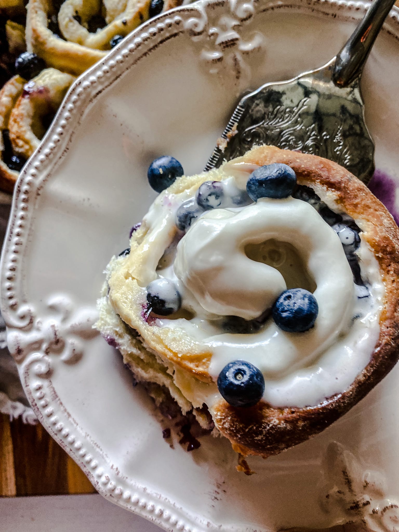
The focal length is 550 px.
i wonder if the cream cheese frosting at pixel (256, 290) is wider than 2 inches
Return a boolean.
true

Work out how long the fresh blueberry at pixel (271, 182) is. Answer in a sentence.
Lengthwise, the fresh blueberry at pixel (271, 182) comes in at around 0.6 inches.

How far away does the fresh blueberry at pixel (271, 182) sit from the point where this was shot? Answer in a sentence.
The fresh blueberry at pixel (271, 182) sits 6.4 inches from the camera.

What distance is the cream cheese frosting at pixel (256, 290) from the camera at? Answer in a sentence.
Relative to the camera, the cream cheese frosting at pixel (256, 290) sits at a depth of 6.1 inches.

